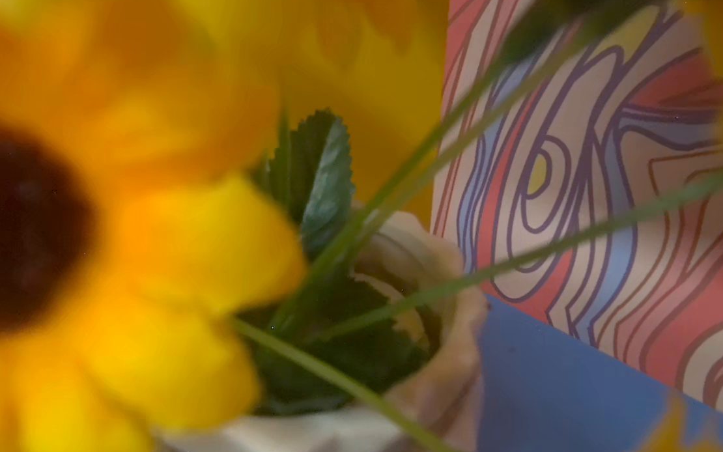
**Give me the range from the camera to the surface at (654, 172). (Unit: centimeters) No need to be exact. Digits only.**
32

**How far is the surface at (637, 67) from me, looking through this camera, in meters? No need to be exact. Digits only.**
0.32

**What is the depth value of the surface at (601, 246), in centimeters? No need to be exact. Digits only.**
35

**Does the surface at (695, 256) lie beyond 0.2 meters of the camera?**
yes

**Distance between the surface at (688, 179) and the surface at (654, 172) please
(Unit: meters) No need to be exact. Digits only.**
0.02

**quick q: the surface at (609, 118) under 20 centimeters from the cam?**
no

